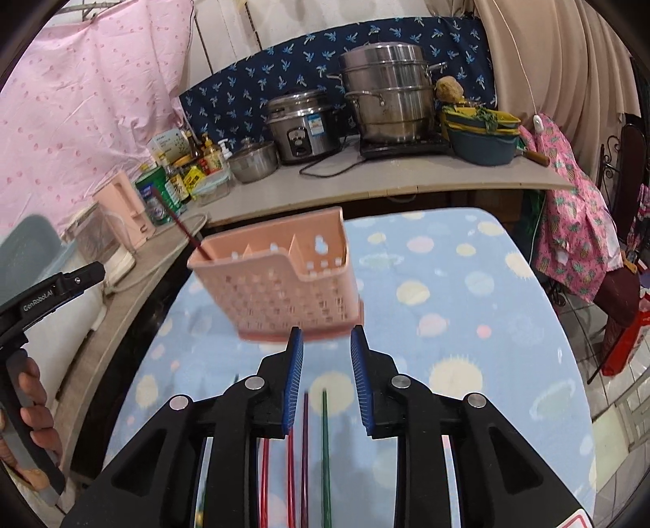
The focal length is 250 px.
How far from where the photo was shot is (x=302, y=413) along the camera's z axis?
25.0 centimetres

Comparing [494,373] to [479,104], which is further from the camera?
[479,104]

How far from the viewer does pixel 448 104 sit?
2.119 feet

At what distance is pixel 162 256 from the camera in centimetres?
52.2

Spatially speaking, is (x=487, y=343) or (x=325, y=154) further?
(x=325, y=154)

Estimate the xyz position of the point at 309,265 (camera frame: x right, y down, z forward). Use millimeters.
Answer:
(-22, -9, 320)

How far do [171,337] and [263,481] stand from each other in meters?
0.319

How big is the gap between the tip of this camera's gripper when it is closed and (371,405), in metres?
0.061

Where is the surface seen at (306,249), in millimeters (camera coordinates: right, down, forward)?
(-25, -28, 306)

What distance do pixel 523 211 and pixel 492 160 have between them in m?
0.236

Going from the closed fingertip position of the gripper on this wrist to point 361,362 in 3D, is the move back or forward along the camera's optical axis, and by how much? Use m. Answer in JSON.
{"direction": "back", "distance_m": 0.039}

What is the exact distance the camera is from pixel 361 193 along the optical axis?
0.560 m

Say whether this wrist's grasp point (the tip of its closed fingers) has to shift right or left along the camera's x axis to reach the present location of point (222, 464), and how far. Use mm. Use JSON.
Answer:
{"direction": "left", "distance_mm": 26}

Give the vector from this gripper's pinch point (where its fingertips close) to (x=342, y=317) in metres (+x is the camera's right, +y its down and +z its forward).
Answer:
(0.018, 0.017, 0.172)

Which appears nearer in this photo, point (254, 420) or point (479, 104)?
point (254, 420)

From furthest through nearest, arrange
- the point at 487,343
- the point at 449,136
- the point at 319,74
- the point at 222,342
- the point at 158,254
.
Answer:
the point at 319,74 > the point at 449,136 > the point at 158,254 > the point at 222,342 > the point at 487,343

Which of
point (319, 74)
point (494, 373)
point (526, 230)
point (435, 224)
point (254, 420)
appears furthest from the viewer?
point (319, 74)

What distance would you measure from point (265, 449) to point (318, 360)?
0.129 metres

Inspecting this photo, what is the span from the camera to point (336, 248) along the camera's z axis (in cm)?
30.0

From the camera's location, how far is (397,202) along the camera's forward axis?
58.3 cm

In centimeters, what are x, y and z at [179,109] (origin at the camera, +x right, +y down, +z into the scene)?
(-74.4, -82.6, 91.3)

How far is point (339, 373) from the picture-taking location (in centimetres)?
27.8

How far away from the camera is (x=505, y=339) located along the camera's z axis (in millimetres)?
241

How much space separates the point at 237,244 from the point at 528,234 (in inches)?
35.20

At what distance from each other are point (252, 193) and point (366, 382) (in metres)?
0.763

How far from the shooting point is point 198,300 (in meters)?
0.457

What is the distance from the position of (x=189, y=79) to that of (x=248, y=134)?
0.513 m
